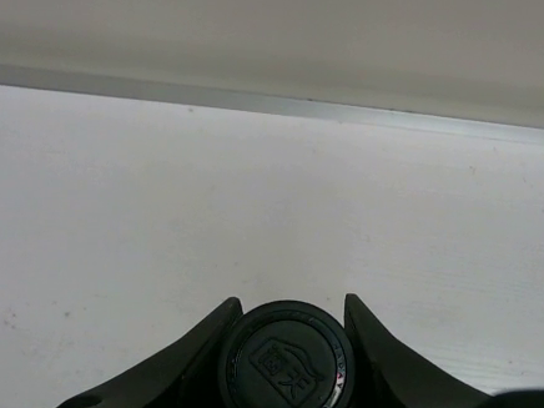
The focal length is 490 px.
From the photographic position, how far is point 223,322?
119 mm

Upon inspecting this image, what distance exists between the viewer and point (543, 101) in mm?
431

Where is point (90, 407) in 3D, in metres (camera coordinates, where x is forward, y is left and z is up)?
(0.070, 0.026, -0.029)

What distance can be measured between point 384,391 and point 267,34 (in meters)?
0.385

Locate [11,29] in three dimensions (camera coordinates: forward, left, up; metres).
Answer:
(0.476, 0.236, 0.158)

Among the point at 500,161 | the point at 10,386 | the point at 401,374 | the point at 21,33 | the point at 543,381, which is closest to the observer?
the point at 401,374

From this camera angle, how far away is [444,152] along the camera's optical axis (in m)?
0.418

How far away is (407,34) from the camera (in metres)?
0.392

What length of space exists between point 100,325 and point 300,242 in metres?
0.161

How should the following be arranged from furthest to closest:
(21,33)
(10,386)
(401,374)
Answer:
(21,33) > (10,386) > (401,374)

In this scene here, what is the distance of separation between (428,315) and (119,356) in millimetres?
228

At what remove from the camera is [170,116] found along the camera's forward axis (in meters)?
0.452

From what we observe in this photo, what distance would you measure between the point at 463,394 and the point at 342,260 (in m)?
0.307

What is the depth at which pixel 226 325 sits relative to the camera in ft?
0.386

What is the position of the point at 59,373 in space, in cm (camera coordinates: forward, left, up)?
(35.0, 15.1, -12.1)

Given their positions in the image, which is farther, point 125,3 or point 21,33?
point 21,33

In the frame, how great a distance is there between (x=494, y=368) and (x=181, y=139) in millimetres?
313

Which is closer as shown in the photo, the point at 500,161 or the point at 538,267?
the point at 538,267

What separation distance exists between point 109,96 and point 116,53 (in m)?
0.043

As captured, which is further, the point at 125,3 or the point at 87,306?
the point at 125,3

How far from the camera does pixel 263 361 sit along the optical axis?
101 mm

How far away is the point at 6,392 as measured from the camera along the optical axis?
0.346 metres

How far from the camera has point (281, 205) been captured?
40.3cm
